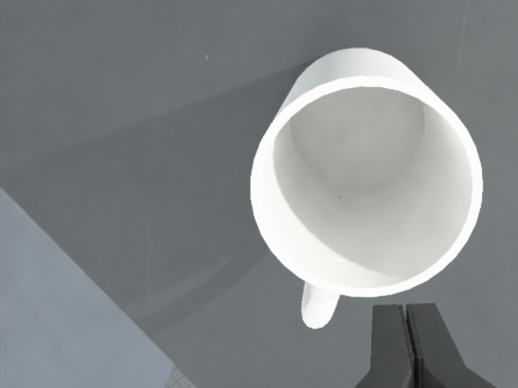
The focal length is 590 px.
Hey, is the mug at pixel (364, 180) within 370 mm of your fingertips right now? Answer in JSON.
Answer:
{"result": true}
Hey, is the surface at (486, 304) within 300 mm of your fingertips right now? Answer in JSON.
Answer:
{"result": true}
